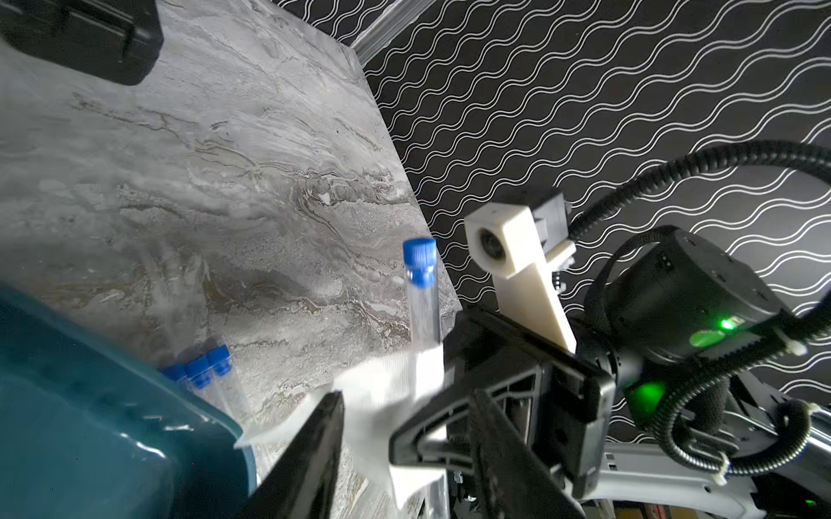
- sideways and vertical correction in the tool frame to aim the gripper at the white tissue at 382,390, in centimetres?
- left by 1.3 cm, down by 3.3 cm
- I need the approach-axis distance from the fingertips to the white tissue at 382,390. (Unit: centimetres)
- 3.3 cm
